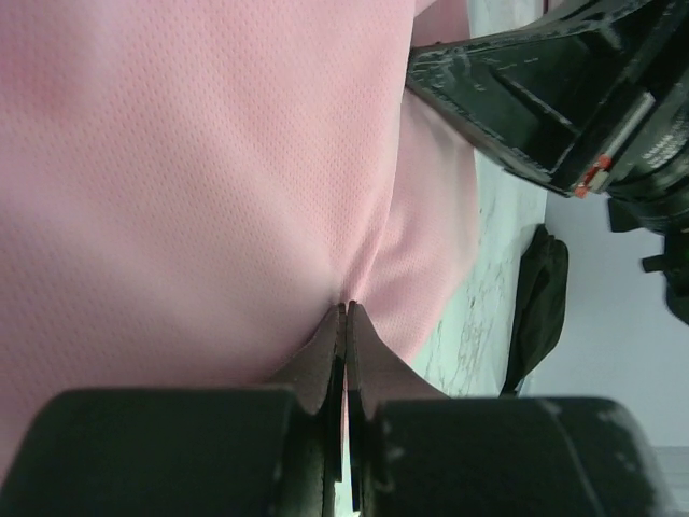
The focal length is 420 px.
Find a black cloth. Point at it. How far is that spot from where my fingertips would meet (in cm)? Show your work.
Where the fingertips would meet: at (345, 313), depth ≈ 14.9 cm
Black cloth: at (542, 288), depth ≈ 55.8 cm
Ahead = object depth − fingertip depth = 55.8 − 14.9 = 40.9 cm
Right of the fingertips ≈ 25.5 cm
Down from the fingertips ≈ 1.8 cm
Total distance = √(ahead² + right² + down²) = √(40.9² + 25.5² + 1.8²) = 48.2 cm
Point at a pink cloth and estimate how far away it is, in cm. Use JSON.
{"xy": [223, 169], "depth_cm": 10.2}
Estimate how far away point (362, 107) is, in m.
0.139
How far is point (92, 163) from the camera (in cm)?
8.1
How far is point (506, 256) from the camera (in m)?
0.468
